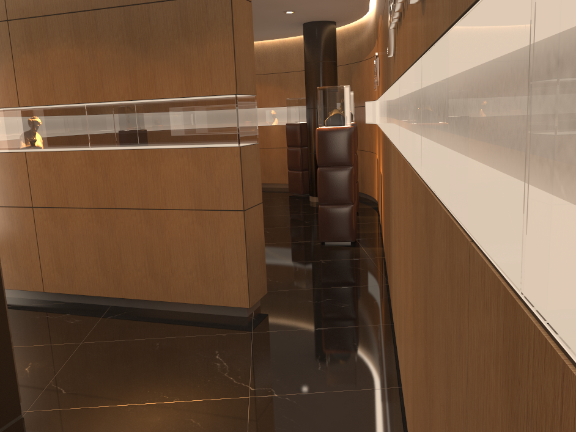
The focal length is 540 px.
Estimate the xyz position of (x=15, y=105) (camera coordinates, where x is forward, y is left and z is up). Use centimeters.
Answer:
(491, 246, 100)

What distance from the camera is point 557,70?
0.52m

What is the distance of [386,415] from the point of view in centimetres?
304

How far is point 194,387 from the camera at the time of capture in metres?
3.45

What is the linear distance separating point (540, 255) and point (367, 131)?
9.72 meters

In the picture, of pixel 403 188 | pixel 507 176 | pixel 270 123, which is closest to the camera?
pixel 507 176

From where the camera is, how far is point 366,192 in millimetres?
10443

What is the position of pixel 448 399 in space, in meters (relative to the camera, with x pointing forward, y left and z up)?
(1.27, -0.38, -0.43)

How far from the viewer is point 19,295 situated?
213 inches

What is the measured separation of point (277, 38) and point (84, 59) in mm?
7821

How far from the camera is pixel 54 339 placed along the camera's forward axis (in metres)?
4.33

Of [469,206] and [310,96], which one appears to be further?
[310,96]

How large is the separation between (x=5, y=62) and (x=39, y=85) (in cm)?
41

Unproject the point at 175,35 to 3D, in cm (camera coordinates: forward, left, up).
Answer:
(428, 89, 143)

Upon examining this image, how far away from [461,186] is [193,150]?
11.7 feet

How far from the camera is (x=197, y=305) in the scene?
15.6 ft

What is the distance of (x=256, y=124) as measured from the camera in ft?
15.1

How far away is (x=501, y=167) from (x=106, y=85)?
4.35 metres

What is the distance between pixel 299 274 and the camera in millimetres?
5797

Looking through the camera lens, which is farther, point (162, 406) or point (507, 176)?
point (162, 406)

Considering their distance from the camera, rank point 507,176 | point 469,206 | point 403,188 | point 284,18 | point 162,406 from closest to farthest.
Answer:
point 507,176 < point 469,206 < point 403,188 < point 162,406 < point 284,18

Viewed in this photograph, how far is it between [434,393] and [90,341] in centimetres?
337

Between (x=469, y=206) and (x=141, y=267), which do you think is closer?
(x=469, y=206)
